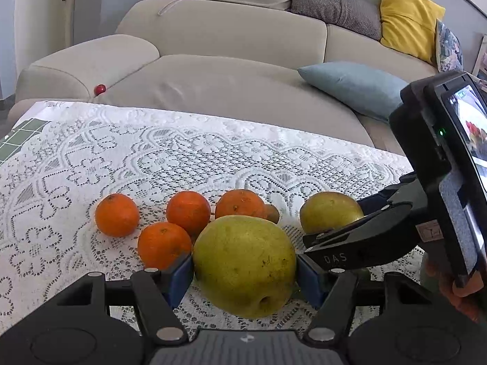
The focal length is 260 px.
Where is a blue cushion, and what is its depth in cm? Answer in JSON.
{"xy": [353, 86], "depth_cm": 64.7}
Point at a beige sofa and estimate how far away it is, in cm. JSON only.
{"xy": [228, 80], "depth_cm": 64.7}
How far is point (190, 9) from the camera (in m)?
0.930
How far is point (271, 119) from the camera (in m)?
0.520
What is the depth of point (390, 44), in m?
0.999
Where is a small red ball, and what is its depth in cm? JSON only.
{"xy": [100, 88], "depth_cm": 57.0}
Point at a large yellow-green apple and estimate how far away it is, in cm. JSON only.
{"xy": [245, 265], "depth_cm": 12.0}
